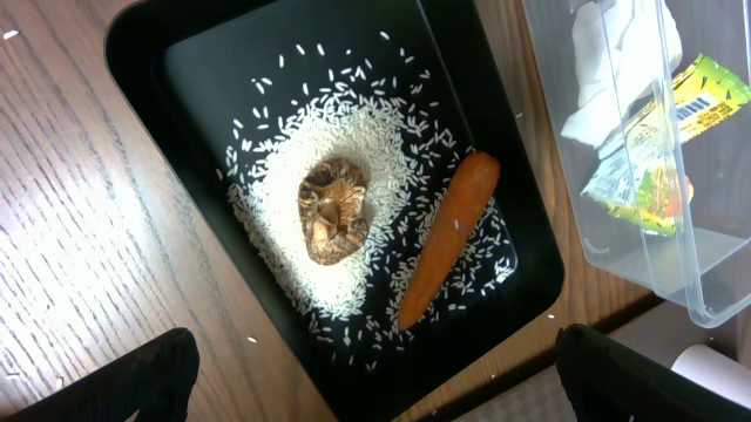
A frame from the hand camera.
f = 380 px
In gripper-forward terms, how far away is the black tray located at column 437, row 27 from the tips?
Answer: 20.3 cm
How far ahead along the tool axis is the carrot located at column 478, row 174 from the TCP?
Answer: 16.6 cm
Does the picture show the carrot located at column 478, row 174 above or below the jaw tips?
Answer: above
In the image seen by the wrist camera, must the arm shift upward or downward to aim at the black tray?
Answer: up
